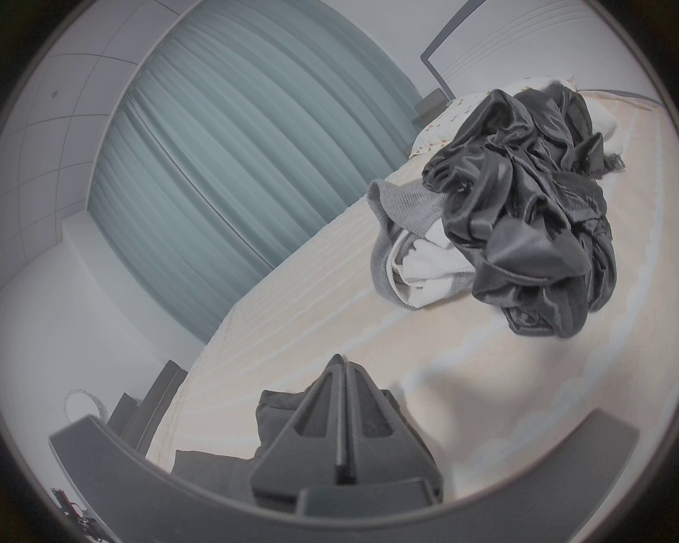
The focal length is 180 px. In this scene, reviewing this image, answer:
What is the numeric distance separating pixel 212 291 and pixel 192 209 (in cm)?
80.4

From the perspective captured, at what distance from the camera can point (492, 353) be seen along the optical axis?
3.92 inches

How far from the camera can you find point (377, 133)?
3.559ft

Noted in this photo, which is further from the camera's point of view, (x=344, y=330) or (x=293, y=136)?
(x=293, y=136)

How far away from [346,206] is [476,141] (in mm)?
1197

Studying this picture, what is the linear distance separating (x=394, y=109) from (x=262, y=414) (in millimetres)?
1644

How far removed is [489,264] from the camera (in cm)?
7.4

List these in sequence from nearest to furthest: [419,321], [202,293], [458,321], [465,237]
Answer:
1. [465,237]
2. [458,321]
3. [419,321]
4. [202,293]

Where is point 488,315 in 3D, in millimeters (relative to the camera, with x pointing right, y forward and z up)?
(121, 121, -35)

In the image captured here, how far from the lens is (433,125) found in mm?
622

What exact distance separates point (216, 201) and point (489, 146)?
162.4cm

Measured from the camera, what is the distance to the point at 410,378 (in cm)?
13.1

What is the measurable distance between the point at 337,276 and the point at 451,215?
11.12 inches

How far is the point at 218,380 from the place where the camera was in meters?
0.40

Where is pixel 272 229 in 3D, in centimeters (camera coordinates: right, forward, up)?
(-51.4, 133.8, 32.2)

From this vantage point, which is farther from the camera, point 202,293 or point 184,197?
point 202,293

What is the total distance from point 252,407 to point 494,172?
1.299 feet

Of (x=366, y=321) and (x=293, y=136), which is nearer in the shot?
(x=366, y=321)

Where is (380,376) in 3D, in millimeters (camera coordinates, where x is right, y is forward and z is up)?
(37, 150, -95)

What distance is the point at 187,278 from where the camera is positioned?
1.52m

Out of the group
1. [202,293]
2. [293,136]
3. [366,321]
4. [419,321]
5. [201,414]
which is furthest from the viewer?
[202,293]

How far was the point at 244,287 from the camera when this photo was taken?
157.0cm

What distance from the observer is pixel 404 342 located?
0.530 ft
